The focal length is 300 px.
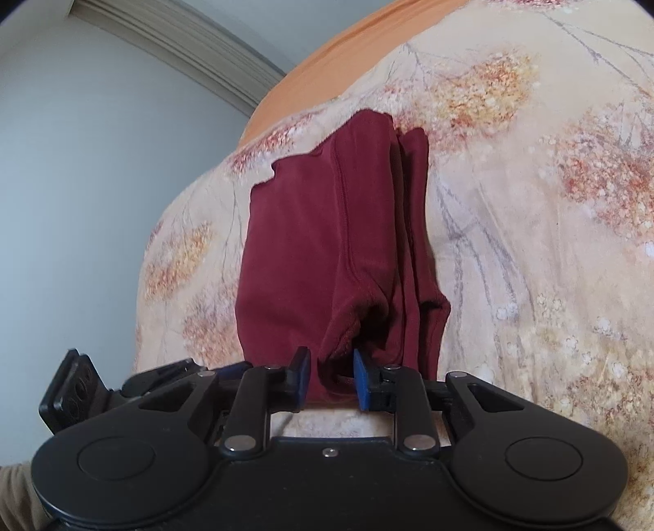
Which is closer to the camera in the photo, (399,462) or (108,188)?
(399,462)

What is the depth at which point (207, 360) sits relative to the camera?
41.1cm

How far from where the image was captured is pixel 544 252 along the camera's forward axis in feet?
0.504

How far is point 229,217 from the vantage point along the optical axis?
1.626 feet

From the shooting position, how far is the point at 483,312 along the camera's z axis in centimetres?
17.2

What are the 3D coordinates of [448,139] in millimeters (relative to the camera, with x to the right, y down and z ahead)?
(104, -125, 234)

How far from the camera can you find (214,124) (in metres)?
2.092

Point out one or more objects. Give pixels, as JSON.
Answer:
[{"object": "red garment", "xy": [311, 245]}]

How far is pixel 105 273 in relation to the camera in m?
1.300

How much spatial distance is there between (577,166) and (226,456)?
0.240m

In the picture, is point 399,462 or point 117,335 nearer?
point 399,462

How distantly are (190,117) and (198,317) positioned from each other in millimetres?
2153

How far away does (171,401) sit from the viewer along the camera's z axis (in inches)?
2.81

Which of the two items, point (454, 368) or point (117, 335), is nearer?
point (454, 368)

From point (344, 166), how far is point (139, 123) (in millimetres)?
2129

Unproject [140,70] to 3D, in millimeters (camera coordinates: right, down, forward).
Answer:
(-1474, -1642, 1595)

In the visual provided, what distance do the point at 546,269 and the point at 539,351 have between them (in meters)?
0.050

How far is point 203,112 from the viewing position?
2.024 metres
